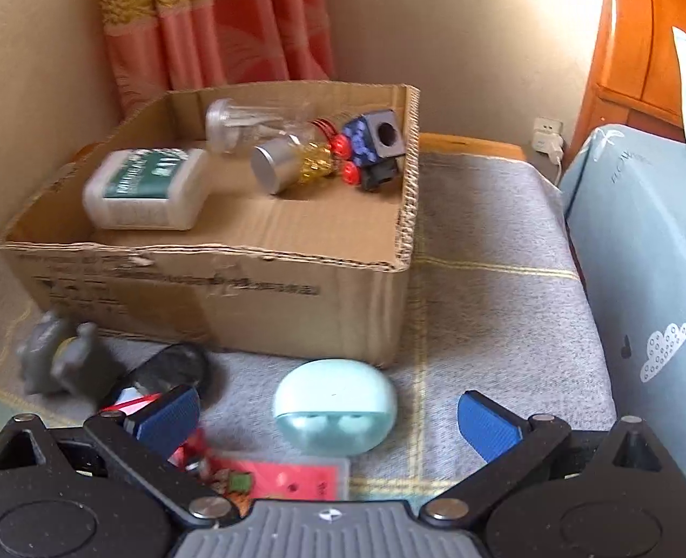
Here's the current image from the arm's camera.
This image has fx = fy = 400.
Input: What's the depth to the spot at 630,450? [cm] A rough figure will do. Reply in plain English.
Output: In camera coordinates, the spot at 630,450 has a depth of 7 centimetres.
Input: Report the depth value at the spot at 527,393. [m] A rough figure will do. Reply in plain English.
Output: The distance from the camera to the spot at 527,393 is 0.20 metres.
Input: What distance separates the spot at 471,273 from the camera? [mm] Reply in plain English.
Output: From where the picture was taken, the spot at 471,273 is about 266 millimetres away.
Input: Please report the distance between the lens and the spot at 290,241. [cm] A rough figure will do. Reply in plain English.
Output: The distance between the lens and the spot at 290,241 is 26 centimetres.
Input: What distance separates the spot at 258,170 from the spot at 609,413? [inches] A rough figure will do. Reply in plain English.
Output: A string stretched from the spot at 258,170 to the spot at 609,413 would measure 12 inches.
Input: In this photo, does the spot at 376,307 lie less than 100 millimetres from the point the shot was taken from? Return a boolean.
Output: false
